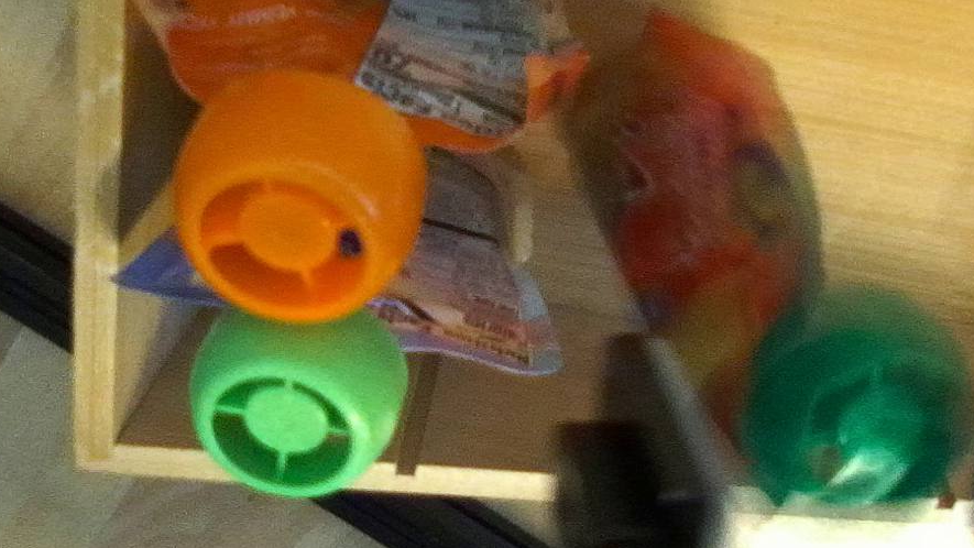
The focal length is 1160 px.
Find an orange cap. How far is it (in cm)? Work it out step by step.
Pixel: (302, 179)
Edge pixels: (175, 169), (420, 224)
Apparent span = sqrt((420 - 175)^2 + (224 - 169)^2) = 251 px
Actual span ≈ 3.2 cm
Depth = focal length * actual span / apparent span = 1160 * 3.2 / 251 = 14.8 cm
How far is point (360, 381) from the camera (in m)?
0.17
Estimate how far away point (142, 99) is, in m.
0.20
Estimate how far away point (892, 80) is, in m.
0.28
